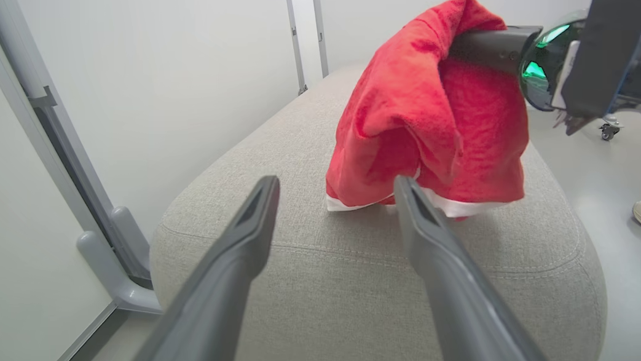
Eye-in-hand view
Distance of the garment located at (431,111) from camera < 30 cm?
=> Yep.
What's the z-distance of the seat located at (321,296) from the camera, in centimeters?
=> Around 31.8 cm.
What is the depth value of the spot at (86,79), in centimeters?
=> Around 57.2 cm.
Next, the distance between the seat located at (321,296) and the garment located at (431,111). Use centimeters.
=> Around 24.7 cm.
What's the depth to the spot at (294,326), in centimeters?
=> Around 34.7 cm.
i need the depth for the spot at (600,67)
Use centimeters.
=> Around 11.0 cm.
